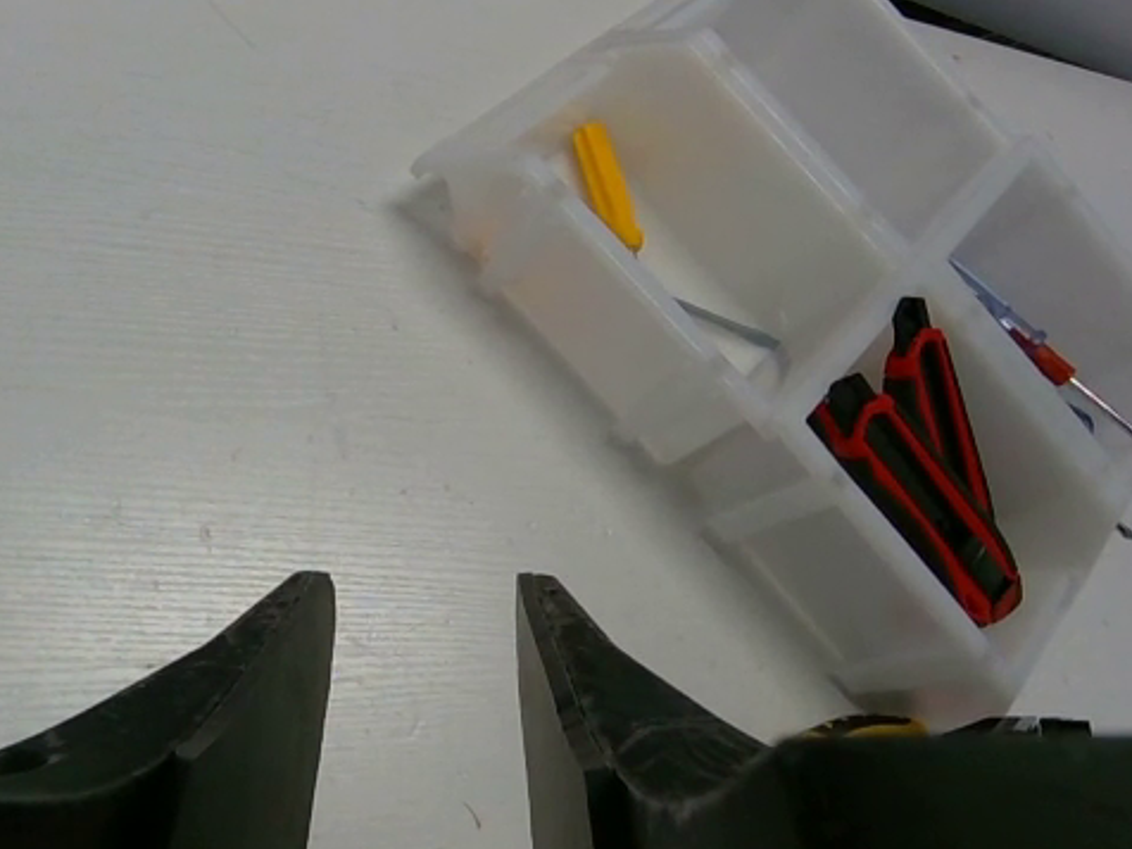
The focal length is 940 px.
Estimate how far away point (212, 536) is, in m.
0.35
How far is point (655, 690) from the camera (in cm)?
9.5
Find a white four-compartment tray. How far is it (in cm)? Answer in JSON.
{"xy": [819, 65], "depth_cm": 48.1}
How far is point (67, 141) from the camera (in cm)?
37.8
